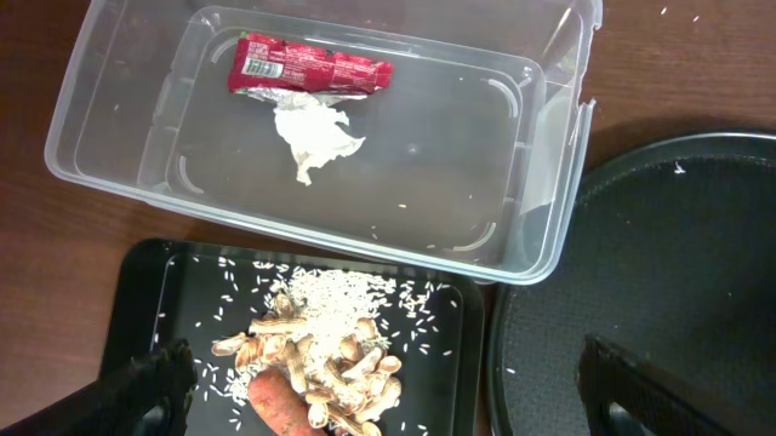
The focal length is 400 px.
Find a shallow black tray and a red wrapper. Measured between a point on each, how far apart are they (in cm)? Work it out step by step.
Shallow black tray: at (173, 285), depth ~ 33.1 cm
Red wrapper: at (281, 64), depth ~ 34.1 cm
Gap in the image plane ~ 21.0 cm
Depth gap = 34.1 - 33.1 = 1.0 cm
Total distance = sqrt(gap in the image plane**2 + depth gap**2) = sqrt(21.0**2 + 1.0**2) = 21.0 cm
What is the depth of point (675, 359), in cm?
29.0
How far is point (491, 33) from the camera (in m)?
0.313
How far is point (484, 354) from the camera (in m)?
0.301
